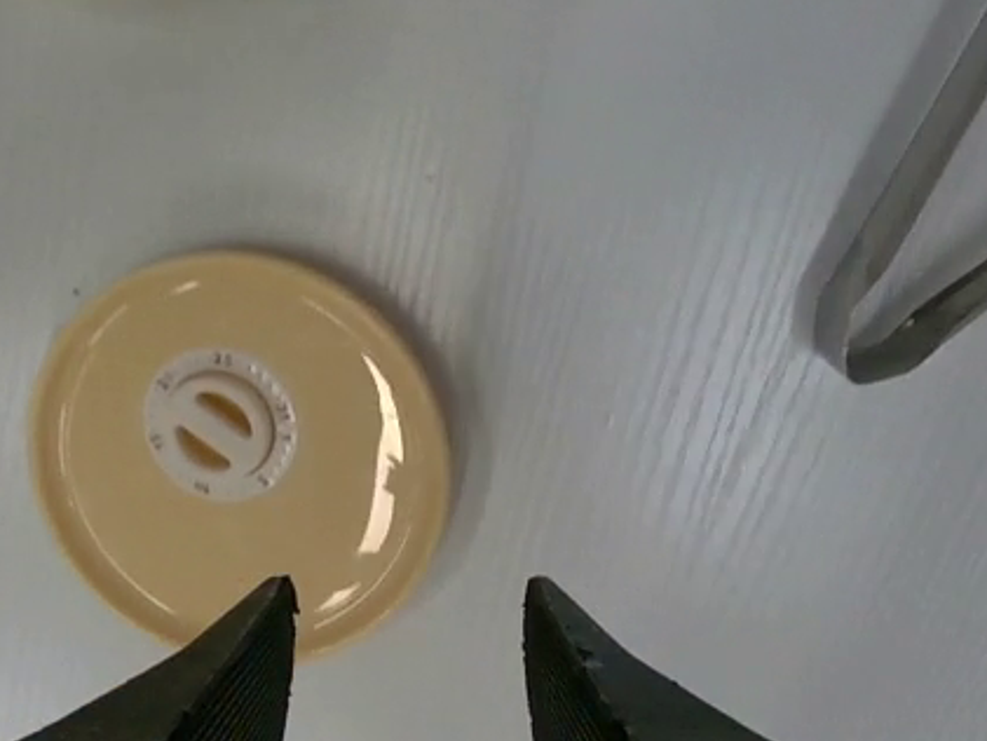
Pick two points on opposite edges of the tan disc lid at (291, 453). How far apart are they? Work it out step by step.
Physical size ≈ 11.3 cm
Edges: (33, 453), (446, 453)
Apparent size = 446 - 33 = 413 px
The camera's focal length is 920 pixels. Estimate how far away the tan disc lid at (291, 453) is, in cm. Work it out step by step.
Distance = focal length * physical size / apparent size = 920 * 11.3 / 413 = 25.2 cm
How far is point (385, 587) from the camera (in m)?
0.25
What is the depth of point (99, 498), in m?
0.26
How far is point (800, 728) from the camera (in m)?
0.26
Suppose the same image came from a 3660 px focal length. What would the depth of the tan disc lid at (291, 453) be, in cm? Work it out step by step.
Distance = focal length * physical size / apparent size = 3660 * 11.3 / 413 = 100.1 cm
